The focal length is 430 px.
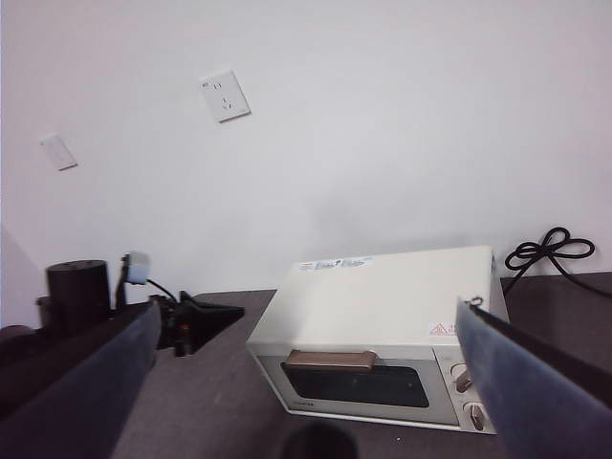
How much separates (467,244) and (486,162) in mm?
185

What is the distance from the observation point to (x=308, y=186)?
927mm

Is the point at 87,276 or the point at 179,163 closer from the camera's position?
the point at 87,276

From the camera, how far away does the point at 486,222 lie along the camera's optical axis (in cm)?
83.0

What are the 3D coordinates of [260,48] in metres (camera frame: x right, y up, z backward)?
(-0.097, 0.329, -0.789)

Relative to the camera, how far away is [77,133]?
1.070 m

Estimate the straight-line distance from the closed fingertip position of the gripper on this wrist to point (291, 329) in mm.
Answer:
565

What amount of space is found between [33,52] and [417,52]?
0.849 meters

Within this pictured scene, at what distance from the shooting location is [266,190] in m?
0.973

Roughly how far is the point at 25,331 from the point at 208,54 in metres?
0.592

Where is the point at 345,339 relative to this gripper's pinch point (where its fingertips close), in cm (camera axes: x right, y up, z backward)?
(4.4, -12.8, -48.3)

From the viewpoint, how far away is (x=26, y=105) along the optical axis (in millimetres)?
1074

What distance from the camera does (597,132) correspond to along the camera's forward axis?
677 millimetres

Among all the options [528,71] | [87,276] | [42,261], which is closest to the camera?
[87,276]

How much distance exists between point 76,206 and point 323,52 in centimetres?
87.8

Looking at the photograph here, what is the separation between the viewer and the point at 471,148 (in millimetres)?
760

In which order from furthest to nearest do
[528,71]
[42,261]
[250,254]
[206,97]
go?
[42,261] > [250,254] > [206,97] > [528,71]

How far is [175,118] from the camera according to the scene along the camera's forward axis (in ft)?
3.096

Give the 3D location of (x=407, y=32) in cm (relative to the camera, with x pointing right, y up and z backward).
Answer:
(15.0, 31.4, -69.2)

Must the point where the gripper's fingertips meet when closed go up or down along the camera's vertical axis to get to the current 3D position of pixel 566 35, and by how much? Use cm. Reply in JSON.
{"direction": "up", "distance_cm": 30.7}

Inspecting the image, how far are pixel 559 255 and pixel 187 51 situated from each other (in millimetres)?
803

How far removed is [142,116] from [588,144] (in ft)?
2.884

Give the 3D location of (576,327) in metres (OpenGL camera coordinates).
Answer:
(0.440, -0.167, -0.727)

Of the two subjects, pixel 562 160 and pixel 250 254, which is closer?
pixel 562 160

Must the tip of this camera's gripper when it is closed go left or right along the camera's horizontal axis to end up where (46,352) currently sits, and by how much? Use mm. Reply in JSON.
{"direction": "left", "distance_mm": 58}

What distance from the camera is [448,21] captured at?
0.664 meters

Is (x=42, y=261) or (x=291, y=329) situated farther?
(x=42, y=261)
